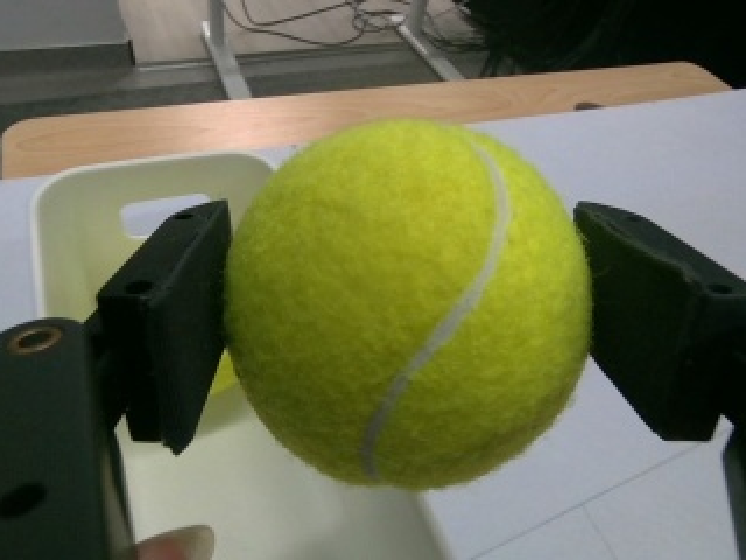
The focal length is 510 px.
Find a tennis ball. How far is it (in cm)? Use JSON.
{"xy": [406, 288], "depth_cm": 7.5}
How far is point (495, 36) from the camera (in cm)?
212.5
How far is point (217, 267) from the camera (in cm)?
10.0
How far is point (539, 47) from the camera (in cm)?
184.4
